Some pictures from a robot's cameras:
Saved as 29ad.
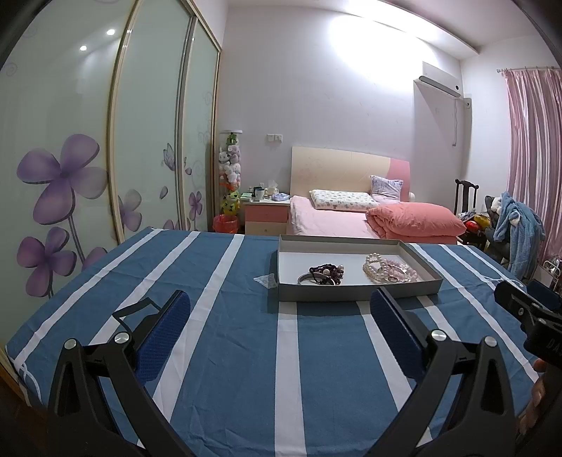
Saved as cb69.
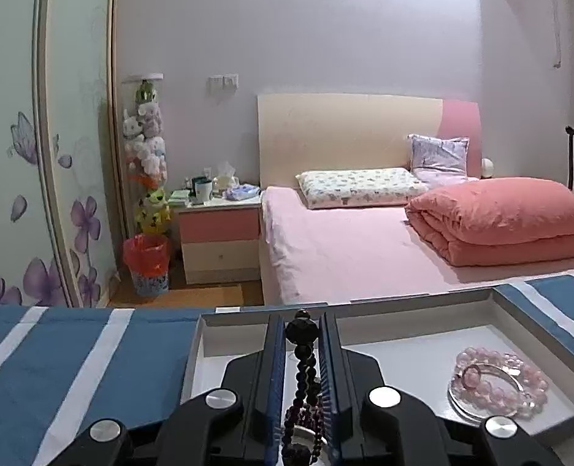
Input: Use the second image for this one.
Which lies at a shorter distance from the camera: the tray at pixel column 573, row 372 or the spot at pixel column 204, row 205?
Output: tray at pixel column 573, row 372
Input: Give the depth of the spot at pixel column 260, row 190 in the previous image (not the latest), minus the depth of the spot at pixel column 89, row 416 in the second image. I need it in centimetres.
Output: 201.7
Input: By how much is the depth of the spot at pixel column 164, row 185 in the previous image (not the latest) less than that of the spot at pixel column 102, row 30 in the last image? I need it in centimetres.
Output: 44.8
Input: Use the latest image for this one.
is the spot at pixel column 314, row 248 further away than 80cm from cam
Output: Yes
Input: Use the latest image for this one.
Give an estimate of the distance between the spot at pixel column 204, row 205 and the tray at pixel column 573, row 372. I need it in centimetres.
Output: 188.8
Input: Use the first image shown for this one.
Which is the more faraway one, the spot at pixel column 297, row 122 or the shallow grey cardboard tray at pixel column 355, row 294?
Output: spot at pixel column 297, row 122
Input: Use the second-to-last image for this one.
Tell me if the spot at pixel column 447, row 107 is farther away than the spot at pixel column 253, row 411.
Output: Yes
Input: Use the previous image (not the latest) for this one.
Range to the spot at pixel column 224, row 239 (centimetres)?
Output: 56.2
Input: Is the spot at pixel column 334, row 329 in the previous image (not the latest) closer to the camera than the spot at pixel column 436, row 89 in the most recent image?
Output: Yes
